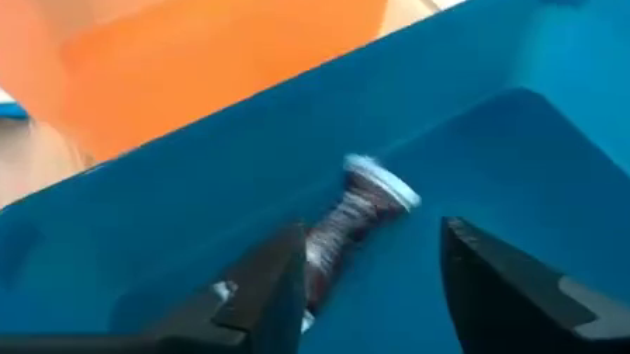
1. Please report the distance between the lens and the point at (345, 11). [mm] Tell me briefly.
The point at (345, 11) sits 222 mm from the camera.
2. Based on this photo, what's the distance between the point at (11, 108) and the point at (345, 11) (mm)? Use a full sentence.
A string stretched from the point at (11, 108) to the point at (345, 11) would measure 179 mm.
3. From the camera's point of view, which is nearer: the point at (11, 108) or the point at (584, 311)? Use a full sentence.
Out of the point at (11, 108) and the point at (584, 311), closest to the camera is the point at (584, 311).
4. Estimate the distance from the camera to the point at (116, 264). [mm] Use a full sentence.
Measured from the camera, the point at (116, 264) is 186 mm away.
5. In this image, is the point at (58, 329) over 310 mm away from the camera?
No
6. How far from the camera would you say the point at (55, 313) is (mm)? Use a full sentence.
From where the picture was taken, the point at (55, 313) is about 163 mm away.
